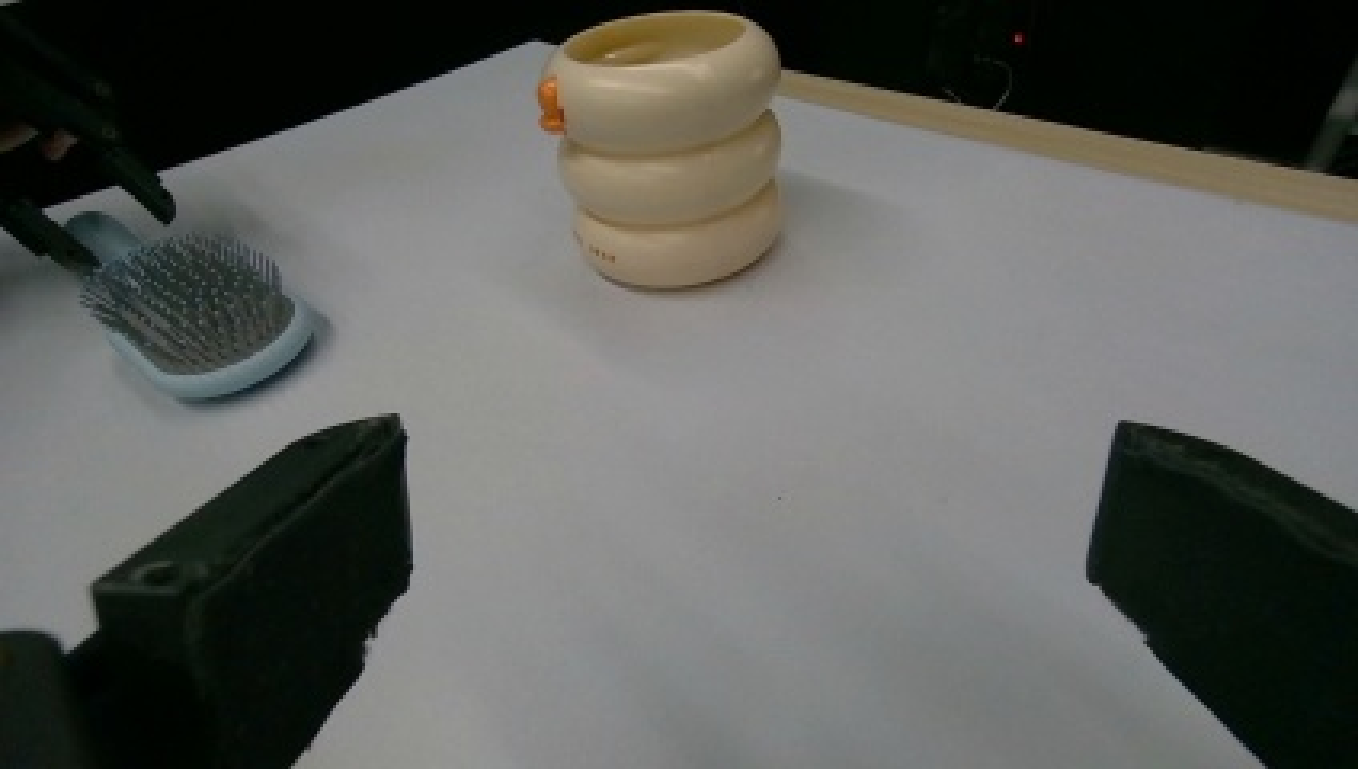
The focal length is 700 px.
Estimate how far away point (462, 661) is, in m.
0.197
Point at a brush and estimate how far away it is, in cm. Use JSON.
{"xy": [200, 322], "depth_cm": 30.3}
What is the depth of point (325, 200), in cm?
45.3
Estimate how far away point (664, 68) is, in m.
0.265
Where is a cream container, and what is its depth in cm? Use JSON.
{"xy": [667, 145], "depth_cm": 27.6}
